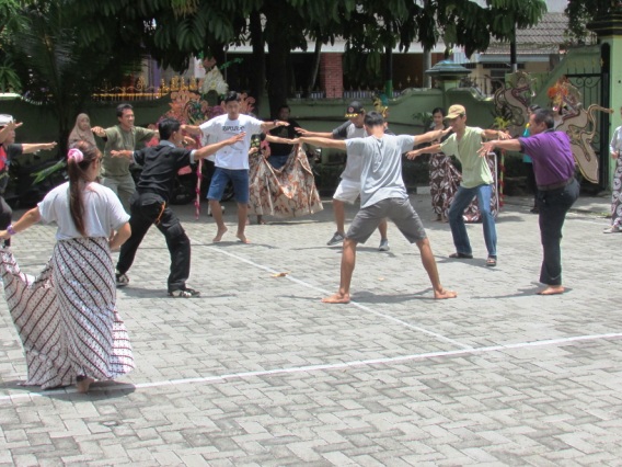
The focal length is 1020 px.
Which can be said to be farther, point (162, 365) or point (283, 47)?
point (283, 47)

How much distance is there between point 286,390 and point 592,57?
42.3 ft

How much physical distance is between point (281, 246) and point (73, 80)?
6534 mm

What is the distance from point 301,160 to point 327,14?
7.59 feet

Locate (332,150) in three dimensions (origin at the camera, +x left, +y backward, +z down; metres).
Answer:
(-0.41, -19.87, -1.60)

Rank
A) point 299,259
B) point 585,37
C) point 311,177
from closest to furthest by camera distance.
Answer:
1. point 299,259
2. point 311,177
3. point 585,37

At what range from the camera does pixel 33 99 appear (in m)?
17.6

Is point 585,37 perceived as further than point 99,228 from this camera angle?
Yes

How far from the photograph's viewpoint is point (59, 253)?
20.6 feet

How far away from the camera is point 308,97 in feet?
69.8

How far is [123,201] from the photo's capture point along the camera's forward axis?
13.3m

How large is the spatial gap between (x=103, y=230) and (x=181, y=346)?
1.49 metres

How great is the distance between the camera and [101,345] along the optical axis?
6200 millimetres

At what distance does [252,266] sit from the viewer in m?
11.0

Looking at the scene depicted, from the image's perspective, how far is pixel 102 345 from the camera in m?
6.21

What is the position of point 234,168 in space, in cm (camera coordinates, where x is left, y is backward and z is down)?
(94, -1263, -80)

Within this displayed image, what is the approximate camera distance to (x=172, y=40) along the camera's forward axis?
1570cm

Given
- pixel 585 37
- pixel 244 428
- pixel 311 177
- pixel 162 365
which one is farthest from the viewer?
pixel 585 37

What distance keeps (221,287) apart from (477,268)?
2813 mm

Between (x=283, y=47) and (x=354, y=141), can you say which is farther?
(x=283, y=47)

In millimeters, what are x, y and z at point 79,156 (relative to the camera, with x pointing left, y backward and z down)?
(1423, -6302, -474)

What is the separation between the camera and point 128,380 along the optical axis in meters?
6.63

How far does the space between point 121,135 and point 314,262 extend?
274cm
